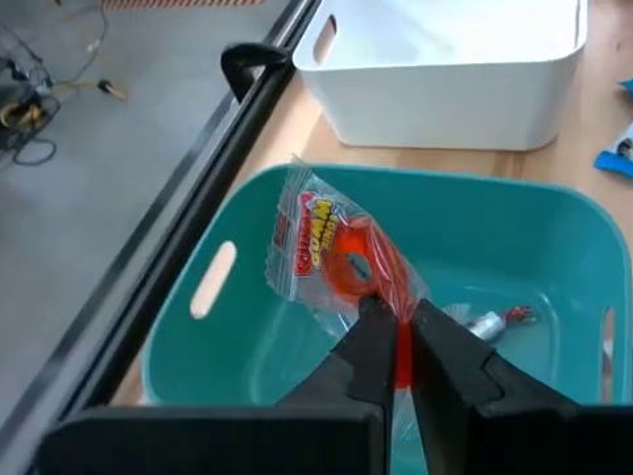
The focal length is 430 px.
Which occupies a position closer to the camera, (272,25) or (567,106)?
(567,106)

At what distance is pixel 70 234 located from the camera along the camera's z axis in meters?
1.811

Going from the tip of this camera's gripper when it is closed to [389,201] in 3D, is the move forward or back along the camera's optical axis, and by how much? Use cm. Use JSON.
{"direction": "forward", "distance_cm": 13.1}

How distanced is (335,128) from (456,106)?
0.337ft

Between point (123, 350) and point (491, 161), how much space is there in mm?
291

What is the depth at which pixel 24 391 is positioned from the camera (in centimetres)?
143.6

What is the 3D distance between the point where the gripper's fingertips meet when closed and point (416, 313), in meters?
0.014

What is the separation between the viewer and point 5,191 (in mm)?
2134

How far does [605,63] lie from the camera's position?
12.58 inches

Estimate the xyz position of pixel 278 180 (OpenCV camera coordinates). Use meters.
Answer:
(-0.021, -0.034, 0.256)

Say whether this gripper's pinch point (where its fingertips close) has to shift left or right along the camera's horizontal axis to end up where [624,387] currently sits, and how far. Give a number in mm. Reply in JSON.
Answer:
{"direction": "right", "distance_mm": 85}

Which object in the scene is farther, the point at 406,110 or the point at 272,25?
the point at 272,25

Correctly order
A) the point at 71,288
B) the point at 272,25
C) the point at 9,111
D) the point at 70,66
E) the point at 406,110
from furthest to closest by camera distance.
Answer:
the point at 70,66 > the point at 9,111 > the point at 272,25 > the point at 71,288 > the point at 406,110

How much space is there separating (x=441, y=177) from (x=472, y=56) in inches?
8.49

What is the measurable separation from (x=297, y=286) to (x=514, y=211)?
0.462ft

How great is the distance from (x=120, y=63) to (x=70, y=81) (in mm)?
316

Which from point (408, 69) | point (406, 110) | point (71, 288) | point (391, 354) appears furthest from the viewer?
point (71, 288)

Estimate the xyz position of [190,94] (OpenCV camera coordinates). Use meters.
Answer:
(-0.596, -0.686, 2.121)

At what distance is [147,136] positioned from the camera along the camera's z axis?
2.034 metres

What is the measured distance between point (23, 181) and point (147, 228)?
0.890 meters

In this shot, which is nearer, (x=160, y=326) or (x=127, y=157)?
(x=160, y=326)

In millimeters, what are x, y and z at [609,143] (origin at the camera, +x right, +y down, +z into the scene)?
(206, -67, 279)

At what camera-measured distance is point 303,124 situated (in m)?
0.395

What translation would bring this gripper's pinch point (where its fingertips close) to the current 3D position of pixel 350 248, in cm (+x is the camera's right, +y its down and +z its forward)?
(-1.3, -1.7, 0.2)

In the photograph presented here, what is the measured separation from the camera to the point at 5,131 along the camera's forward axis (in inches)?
96.98

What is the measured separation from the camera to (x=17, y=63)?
274.5cm

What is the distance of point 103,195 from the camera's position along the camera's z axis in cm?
188.6
